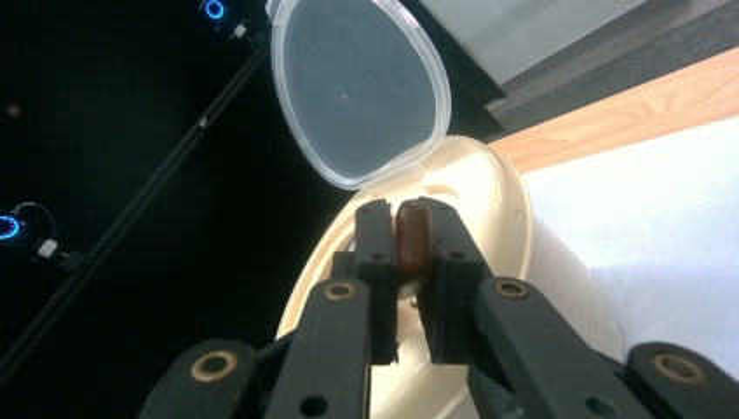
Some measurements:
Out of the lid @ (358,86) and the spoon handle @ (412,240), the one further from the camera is the lid.
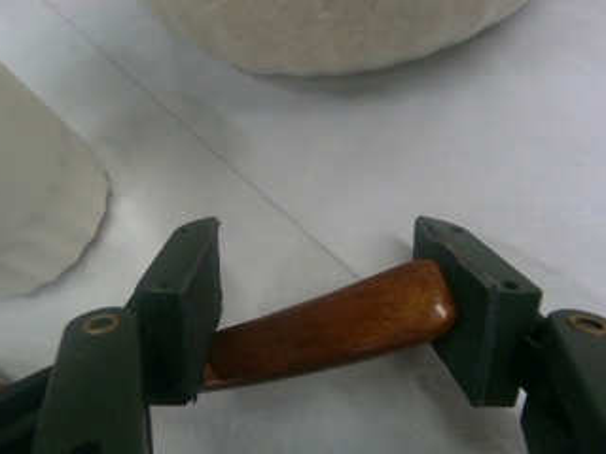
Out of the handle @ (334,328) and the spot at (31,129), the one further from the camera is the spot at (31,129).
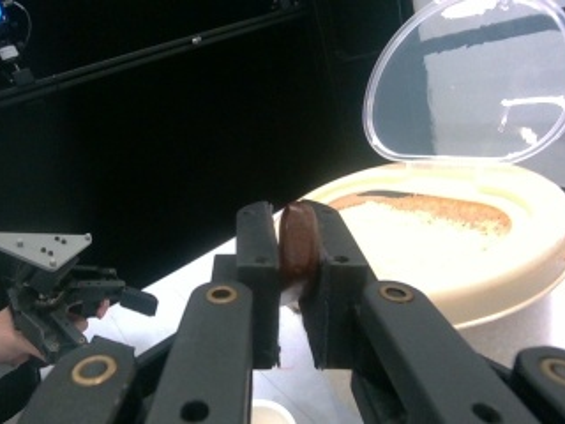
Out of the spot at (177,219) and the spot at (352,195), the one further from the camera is the spot at (177,219).
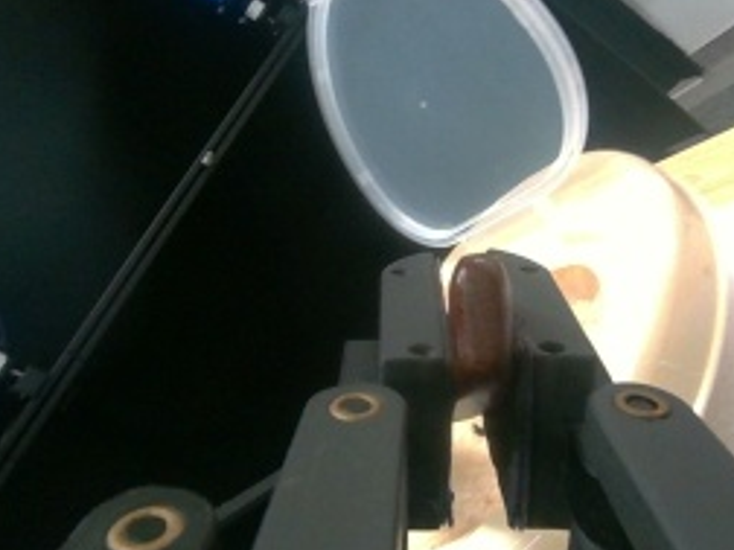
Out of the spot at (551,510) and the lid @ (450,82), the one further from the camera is the lid @ (450,82).
